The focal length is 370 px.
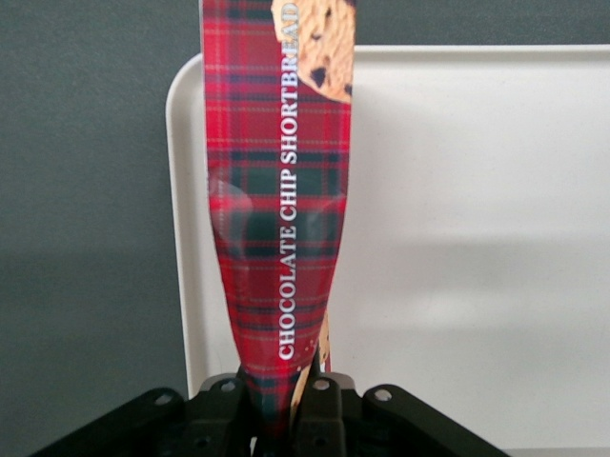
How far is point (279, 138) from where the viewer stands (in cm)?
10.0

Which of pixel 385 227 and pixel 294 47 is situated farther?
pixel 385 227

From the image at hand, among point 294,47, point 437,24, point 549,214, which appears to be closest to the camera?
point 294,47

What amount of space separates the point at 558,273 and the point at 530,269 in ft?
0.06

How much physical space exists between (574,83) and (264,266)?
212mm

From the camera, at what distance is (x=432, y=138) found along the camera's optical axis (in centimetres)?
21.0

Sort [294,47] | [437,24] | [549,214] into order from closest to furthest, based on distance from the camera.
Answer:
1. [294,47]
2. [437,24]
3. [549,214]

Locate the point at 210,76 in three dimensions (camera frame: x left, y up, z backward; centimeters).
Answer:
(2.5, 4.1, -9.6)

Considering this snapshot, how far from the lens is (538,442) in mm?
251

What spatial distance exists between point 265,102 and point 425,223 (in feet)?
0.49

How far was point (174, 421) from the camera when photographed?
0.11 m

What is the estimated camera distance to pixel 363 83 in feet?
0.67

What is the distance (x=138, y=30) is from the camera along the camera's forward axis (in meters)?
0.20

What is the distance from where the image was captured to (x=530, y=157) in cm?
21.3

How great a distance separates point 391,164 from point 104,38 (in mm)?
171

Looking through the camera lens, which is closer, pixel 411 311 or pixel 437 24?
pixel 437 24

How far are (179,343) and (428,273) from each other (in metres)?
0.16

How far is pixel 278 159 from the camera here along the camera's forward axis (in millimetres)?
101

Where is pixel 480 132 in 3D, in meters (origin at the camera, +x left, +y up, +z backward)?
(-0.099, 0.058, -0.210)

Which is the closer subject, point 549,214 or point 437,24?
point 437,24

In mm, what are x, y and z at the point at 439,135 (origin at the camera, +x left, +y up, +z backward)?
(-75, 56, -210)

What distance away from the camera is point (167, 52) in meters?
0.20

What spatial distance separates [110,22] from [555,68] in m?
0.24
